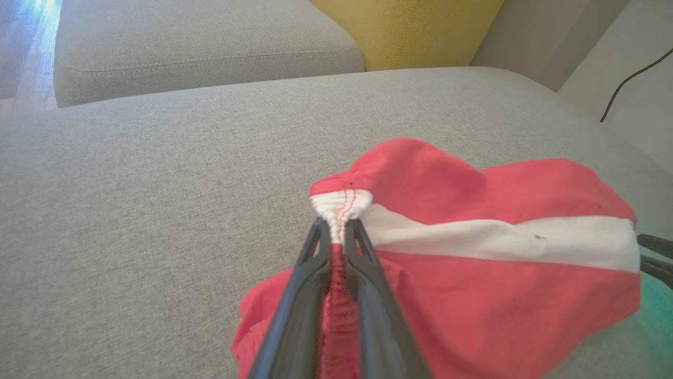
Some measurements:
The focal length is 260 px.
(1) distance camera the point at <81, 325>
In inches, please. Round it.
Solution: 5 inches.
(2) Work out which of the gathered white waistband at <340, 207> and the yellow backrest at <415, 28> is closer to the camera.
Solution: The gathered white waistband.
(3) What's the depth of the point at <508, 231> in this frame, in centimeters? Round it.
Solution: 14 centimeters.
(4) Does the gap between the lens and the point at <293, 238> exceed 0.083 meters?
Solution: Yes.
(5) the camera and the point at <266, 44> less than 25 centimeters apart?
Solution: No.
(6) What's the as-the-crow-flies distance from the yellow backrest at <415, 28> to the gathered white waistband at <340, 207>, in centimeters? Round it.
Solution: 58 centimeters.
